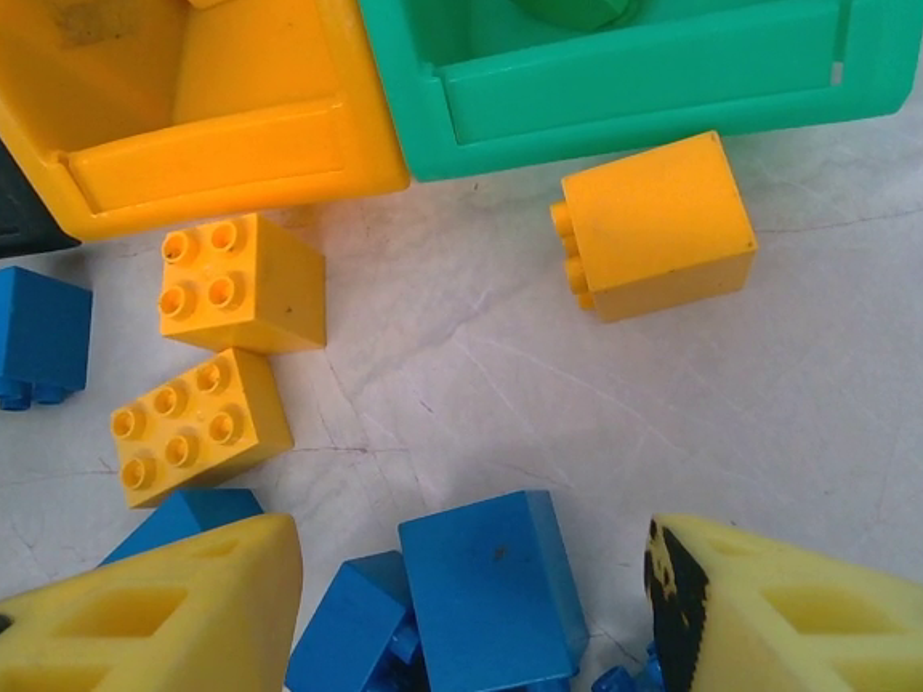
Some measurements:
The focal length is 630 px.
**Question:** What should the robot do to move the blue brick at pixel (193, 511) to where the blue lego at pixel (23, 319) is? Give the distances along the camera's left/right, up/down and forward/back. (Unit: centimetres)
**Answer:** left by 7.7, up by 5.0, forward by 4.4

**Question:** To bring the blue lego at pixel (23, 319) to the orange lego at pixel (242, 284), is the motion to the right or to the left in the image?
**Answer:** right

**Question:** is the orange lego at pixel (242, 284) less than 10 centimetres across
**Answer:** yes

**Question:** Within the camera frame, is the blue brick at pixel (193, 511) situated up or down from the orange lego at pixel (242, 284)?
**Answer:** down

